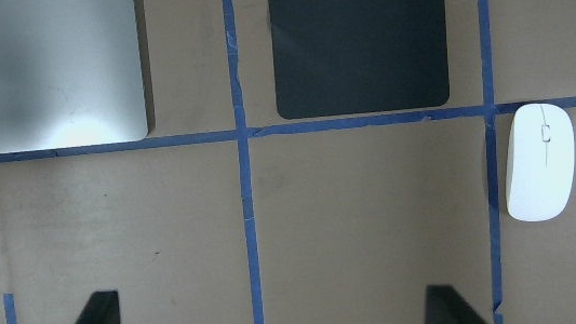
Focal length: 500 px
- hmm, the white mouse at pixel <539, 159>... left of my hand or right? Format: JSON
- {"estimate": "right"}
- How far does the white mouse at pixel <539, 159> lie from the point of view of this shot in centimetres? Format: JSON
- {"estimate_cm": 46.7}
